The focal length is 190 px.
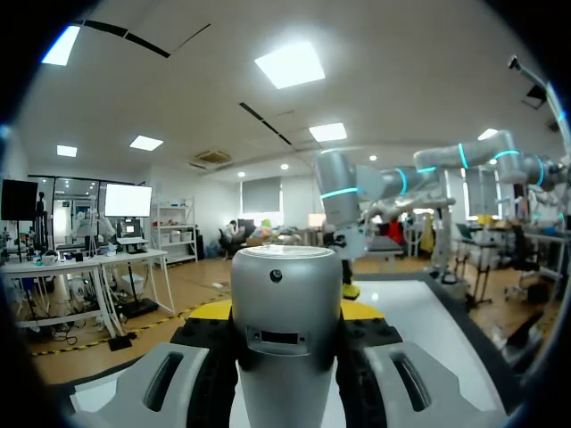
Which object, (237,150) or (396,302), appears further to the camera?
(237,150)

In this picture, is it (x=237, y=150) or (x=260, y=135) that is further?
(x=237, y=150)

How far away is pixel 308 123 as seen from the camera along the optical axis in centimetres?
287.5

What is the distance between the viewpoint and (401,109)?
2125mm

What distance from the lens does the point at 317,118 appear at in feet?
8.88

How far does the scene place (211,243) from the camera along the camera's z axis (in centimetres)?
540.6

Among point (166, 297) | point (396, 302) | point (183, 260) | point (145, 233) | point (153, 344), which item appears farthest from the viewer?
point (183, 260)

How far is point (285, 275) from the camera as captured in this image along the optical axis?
70mm

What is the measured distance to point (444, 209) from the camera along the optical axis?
5.531 feet

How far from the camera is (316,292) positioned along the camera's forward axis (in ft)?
0.23

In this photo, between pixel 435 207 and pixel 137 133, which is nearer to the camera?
pixel 435 207

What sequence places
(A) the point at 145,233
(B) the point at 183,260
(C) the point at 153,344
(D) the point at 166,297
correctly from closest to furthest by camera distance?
(C) the point at 153,344 < (D) the point at 166,297 < (A) the point at 145,233 < (B) the point at 183,260

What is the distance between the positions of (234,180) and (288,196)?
2.00m

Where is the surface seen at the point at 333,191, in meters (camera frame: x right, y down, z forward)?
(0.108, -0.073, 0.462)

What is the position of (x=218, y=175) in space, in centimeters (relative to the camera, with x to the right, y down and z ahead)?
(-210.9, -133.0, 518.3)

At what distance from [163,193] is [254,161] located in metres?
2.56

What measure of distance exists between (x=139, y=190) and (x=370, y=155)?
4.52m

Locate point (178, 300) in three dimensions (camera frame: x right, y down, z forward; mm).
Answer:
(-1483, 1079, 2048)

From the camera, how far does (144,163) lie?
3.62 m

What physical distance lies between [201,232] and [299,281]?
5675mm

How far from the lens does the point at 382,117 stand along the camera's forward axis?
2469 millimetres

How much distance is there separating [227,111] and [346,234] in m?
2.69

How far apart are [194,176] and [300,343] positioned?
19.212 feet
